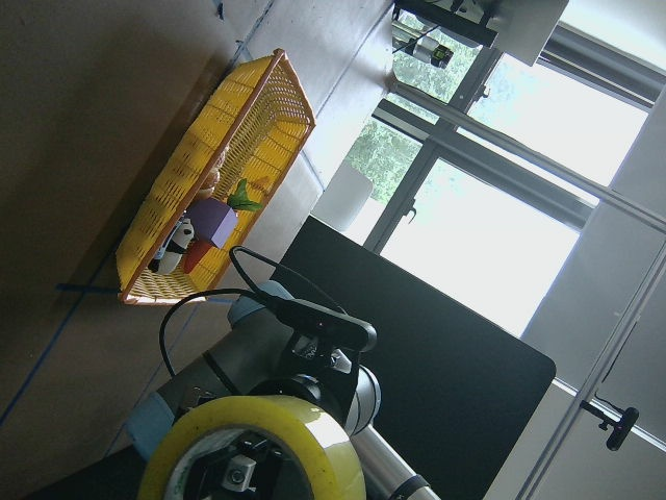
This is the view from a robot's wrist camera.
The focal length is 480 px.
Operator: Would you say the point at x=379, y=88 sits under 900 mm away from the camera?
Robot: No
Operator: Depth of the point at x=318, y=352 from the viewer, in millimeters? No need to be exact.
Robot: 453
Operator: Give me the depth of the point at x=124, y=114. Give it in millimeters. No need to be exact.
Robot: 542
